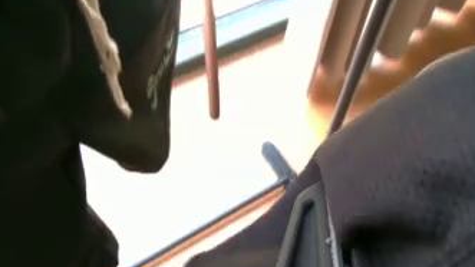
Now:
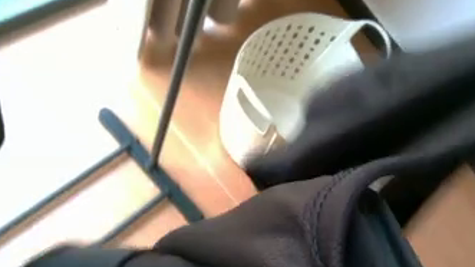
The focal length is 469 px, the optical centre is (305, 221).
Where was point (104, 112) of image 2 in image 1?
[266, 145]
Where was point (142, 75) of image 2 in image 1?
[309, 111]
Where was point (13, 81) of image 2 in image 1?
[190, 113]
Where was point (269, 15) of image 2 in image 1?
[440, 50]
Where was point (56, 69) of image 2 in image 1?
[228, 103]
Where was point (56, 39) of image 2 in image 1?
[232, 76]
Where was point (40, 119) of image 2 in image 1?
[209, 149]
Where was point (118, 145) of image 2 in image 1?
[276, 178]
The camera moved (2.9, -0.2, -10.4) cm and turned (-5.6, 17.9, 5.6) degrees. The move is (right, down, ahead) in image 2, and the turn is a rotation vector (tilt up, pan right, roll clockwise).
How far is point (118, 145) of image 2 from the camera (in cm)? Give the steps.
In image 1: (276, 178)
Lens distortion: small
Without the rotation = (276, 178) rotated by (5.6, -17.9, -5.6) degrees = (112, 137)
Shift in y = 137 - 145 = -8 px, too small to triangulate
Depth by eye ~ 128.1 cm
